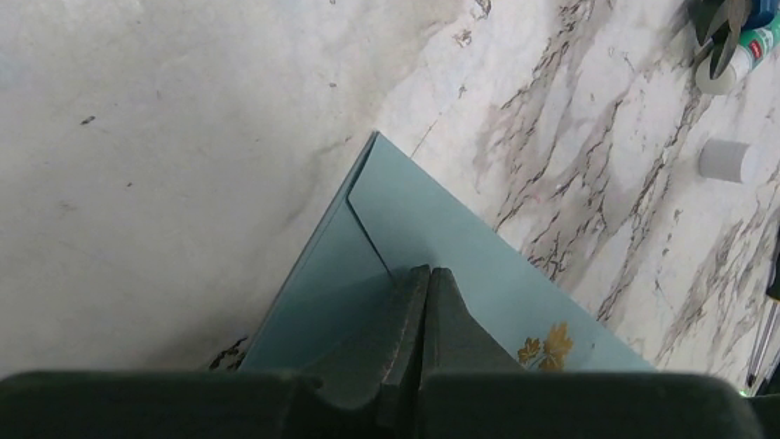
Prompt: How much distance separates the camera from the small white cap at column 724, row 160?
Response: 10.5 inches

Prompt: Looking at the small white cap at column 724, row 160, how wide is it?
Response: 0.7 inches

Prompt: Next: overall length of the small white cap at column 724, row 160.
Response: 1.1 inches

